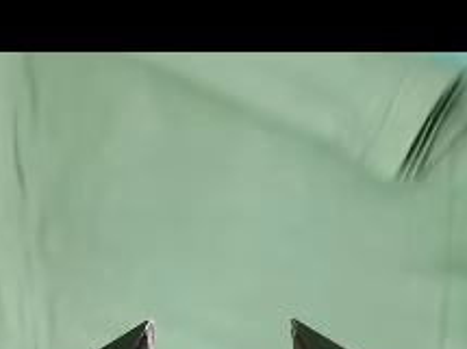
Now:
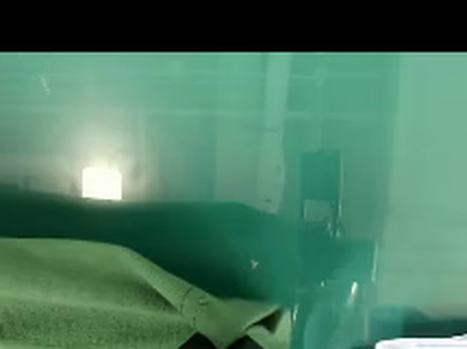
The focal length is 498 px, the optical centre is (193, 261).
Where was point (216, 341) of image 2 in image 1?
on the gripper
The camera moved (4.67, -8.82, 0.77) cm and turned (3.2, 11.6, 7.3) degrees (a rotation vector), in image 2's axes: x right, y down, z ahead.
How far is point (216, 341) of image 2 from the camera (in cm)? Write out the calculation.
In image 1: it moves with the camera, so can't triangulate
Estimated depth ≈ 14.9 cm
